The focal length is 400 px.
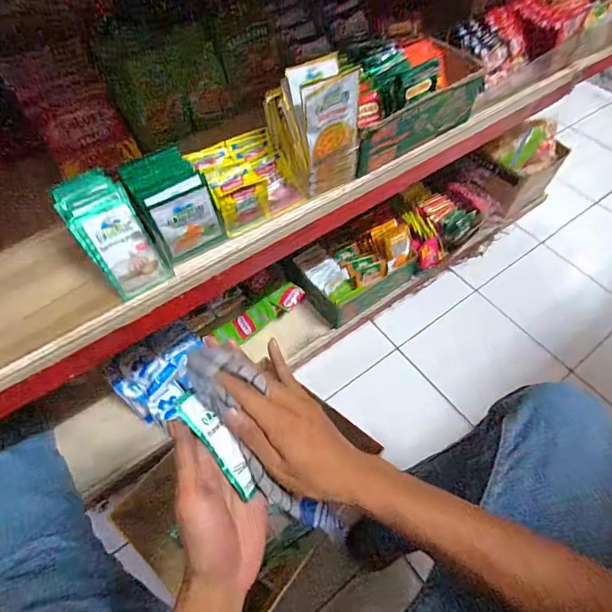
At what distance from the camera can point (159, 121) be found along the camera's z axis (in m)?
0.65

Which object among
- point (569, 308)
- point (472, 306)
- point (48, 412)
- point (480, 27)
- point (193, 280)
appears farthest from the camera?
point (569, 308)

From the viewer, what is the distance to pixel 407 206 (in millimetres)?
1070

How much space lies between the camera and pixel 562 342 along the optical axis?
128.5 centimetres

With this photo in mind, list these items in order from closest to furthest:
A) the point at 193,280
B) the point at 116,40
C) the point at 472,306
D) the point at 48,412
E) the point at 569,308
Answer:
the point at 193,280 → the point at 116,40 → the point at 48,412 → the point at 472,306 → the point at 569,308

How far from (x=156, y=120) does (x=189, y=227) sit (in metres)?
0.27

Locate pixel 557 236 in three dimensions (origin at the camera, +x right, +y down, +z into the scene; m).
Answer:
(0.979, -0.272, 1.565)

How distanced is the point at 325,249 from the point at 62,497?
0.69 meters

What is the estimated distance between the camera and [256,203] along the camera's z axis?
532 mm

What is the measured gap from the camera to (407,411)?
39.32 inches

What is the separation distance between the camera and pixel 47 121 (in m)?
0.57

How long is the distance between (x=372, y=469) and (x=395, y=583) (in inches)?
17.61

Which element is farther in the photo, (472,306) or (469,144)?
(472,306)

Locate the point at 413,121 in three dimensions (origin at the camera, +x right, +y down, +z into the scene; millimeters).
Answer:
(157, -270, 588)

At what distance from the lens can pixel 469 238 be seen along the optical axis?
3.464 ft

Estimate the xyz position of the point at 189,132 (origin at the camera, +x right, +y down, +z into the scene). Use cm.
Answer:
(-19.5, -28.9, 67.1)

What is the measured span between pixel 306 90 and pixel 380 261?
1.624 feet

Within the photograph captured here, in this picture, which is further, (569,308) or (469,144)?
(569,308)

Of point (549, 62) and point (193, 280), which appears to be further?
point (549, 62)

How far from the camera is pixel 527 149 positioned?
104.3 centimetres

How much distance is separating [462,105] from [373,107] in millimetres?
169

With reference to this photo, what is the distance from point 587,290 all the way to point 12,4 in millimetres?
1375

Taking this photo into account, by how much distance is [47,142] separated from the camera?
1.888 feet
